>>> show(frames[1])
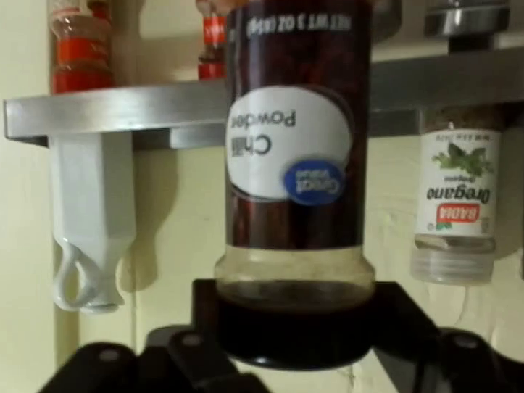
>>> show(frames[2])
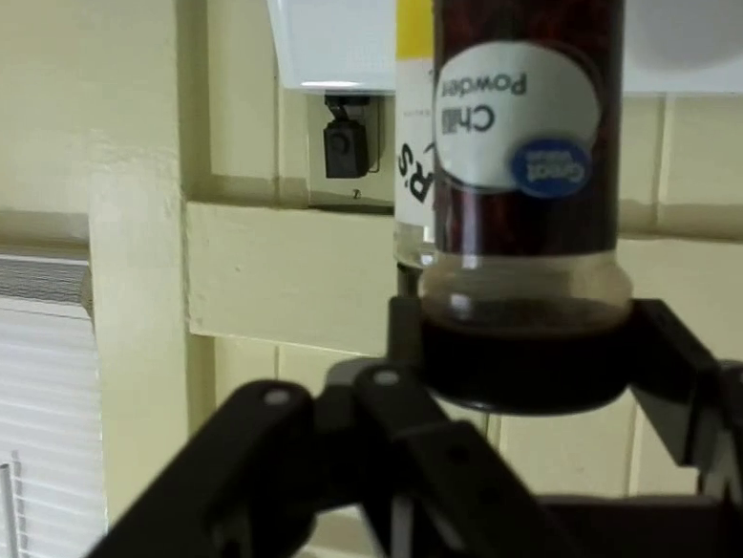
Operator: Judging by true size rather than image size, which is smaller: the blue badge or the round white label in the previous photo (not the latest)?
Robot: blue badge
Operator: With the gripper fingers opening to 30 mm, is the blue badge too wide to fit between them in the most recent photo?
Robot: No.
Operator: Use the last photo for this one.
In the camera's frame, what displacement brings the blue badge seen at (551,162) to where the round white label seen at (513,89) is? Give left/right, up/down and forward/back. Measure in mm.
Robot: 8 to the left, 15 up, 1 back
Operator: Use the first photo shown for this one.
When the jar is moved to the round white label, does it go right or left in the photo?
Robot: left
